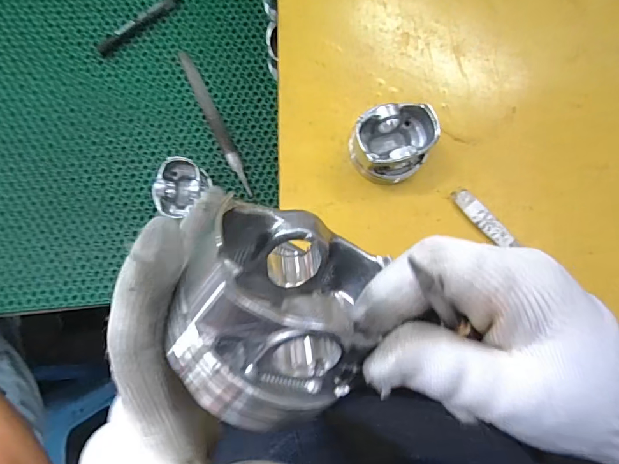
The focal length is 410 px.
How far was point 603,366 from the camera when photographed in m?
0.134

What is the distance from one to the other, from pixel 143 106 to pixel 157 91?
0.031 meters

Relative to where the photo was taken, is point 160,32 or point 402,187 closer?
point 402,187

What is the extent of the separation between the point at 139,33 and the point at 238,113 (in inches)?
7.42

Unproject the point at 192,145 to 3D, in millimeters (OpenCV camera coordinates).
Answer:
(-171, -126, 596)

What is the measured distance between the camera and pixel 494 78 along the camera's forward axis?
0.454 meters

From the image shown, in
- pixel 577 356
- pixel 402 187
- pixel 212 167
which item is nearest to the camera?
pixel 577 356

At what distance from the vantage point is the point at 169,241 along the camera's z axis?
0.452 ft

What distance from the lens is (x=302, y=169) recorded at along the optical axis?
0.427 m

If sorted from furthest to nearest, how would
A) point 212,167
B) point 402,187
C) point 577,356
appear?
1. point 212,167
2. point 402,187
3. point 577,356

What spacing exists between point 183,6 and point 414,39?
1.215ft

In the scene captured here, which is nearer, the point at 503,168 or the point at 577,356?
the point at 577,356

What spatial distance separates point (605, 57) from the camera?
460 millimetres

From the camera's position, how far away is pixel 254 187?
1.945ft

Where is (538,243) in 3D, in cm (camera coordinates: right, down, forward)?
(25.2, 1.2, 44.0)

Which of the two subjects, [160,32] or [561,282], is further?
[160,32]

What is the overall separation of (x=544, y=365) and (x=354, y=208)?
304 mm

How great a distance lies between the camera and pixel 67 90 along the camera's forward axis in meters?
0.595

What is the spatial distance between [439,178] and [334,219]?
0.125 metres

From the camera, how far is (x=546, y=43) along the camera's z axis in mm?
465

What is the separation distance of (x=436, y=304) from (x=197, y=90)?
56.3 centimetres

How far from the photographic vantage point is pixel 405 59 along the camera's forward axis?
17.73 inches

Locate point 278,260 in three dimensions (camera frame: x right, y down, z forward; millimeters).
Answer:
(-13, 12, 172)
